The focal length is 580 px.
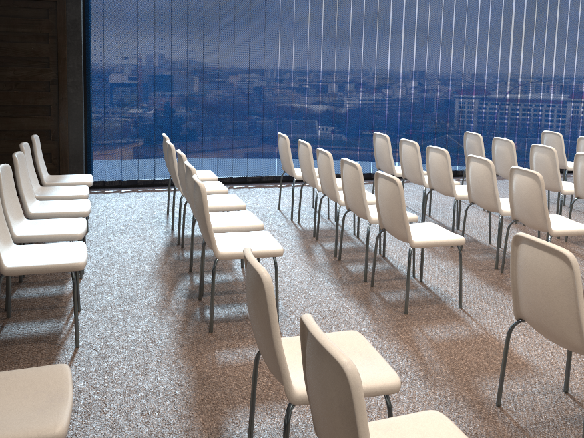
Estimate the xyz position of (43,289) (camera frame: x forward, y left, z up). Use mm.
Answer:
(4197, 1743, -487)

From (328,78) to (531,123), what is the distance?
3.50m

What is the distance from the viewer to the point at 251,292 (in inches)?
84.5

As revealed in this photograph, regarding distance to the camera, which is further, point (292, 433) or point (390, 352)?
point (390, 352)

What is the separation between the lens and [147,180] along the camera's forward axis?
756 cm

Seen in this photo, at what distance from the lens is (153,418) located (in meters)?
2.78

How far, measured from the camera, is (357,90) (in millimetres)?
8132

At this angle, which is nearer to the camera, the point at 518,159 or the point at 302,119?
the point at 302,119

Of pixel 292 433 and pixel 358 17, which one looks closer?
pixel 292 433

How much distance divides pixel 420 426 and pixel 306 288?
2.44 metres

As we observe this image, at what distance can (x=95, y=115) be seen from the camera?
7163 mm

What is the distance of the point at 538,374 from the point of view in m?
3.26

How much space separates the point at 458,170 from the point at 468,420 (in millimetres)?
6531

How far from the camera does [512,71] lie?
878 cm

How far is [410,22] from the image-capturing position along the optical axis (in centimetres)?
810

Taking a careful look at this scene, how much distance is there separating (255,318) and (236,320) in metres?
1.69

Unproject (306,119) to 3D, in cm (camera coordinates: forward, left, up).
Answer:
(797, -20, 137)

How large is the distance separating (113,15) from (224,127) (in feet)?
6.48

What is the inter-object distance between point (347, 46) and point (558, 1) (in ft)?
12.2

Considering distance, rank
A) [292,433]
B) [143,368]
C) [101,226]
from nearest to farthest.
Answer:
[292,433] → [143,368] → [101,226]

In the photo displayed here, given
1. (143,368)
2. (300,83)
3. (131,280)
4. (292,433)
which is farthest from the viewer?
(300,83)

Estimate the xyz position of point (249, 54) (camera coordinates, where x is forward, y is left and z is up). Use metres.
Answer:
(7.52, 0.56, 2.17)

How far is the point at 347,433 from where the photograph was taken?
4.98 feet
